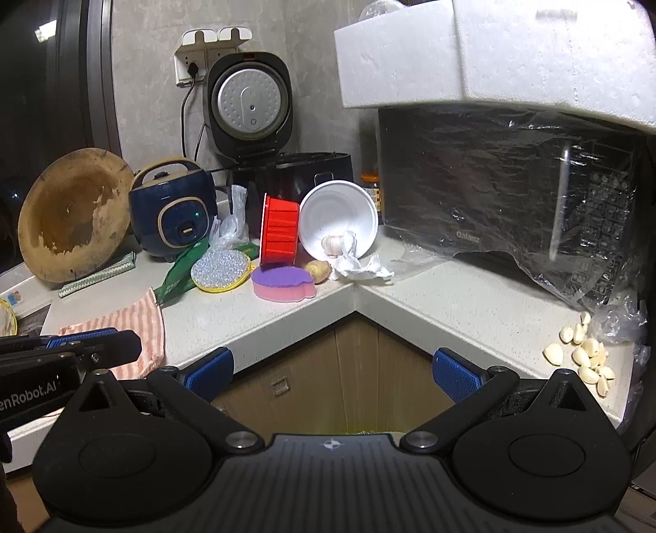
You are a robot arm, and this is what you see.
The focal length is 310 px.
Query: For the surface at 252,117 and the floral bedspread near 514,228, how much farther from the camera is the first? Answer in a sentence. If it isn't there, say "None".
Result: None
Query: Is a crumpled white tissue visible?
Result: Yes
Query: At which pixel can you see a thin plastic bag, and how far away, in centimeters? If it isn't there, say "None".
Result: 231,224, 62.3 centimeters
Query: Point to the white foam bowl, then give the depth in centimeters. If it isn't there, say "None".
Result: 340,217, 55.3 centimeters
Query: What's the range from the camera to the surface at 201,337? Answer in a sentence.
Result: It's 38.5 centimeters away.
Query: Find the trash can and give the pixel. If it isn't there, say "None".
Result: None
Query: what is distance of the surface at 519,387 to the camera
Answer in a sentence.
Result: I'd say 7.6 centimeters.
